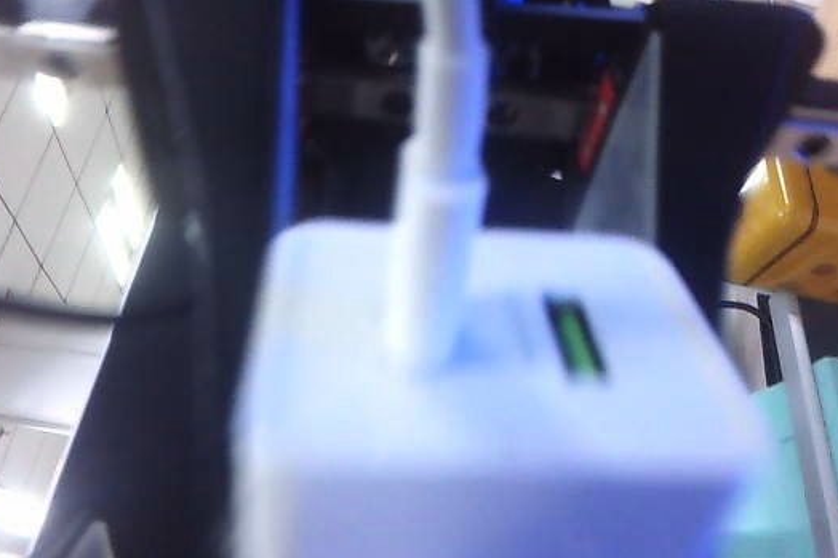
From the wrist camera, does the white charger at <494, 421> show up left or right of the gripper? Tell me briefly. Right!
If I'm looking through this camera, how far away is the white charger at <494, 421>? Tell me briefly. 65 mm from the camera.
